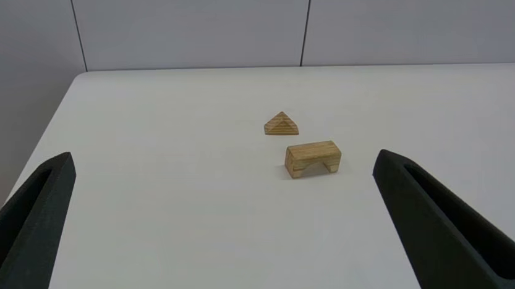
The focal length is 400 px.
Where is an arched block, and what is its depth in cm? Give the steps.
Position in the image: (312, 159)
Opposite edges: (284, 163), (341, 155)
Span in pixels = √((341 − 284)² + (163 − 155)²) = 58 px
Real span ≈ 6.8 cm
Distance = focal length × real span ÷ span in pixels = 400 × 6.8 ÷ 58 = 46.9 cm
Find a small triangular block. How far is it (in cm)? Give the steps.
Position in the image: (282, 124)
Opposite edges: (265, 123), (295, 123)
Span in pixels = 295 − 265 = 30 px
Real span ≈ 4.2 cm
Distance = focal length × real span ÷ span in pixels = 400 × 4.2 ÷ 30 = 56.0 cm
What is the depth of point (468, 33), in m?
0.68
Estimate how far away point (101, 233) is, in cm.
42.9
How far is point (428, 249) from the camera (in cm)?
9.4
